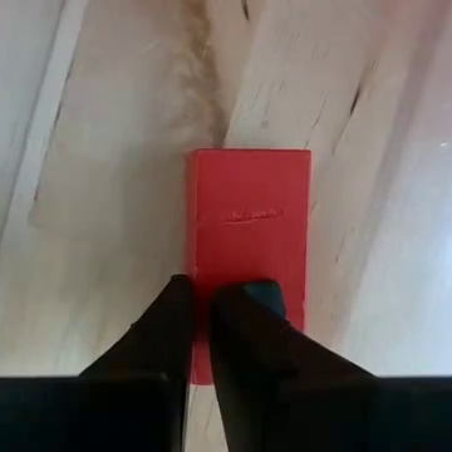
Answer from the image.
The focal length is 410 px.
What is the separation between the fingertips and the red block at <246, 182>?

0.033 meters

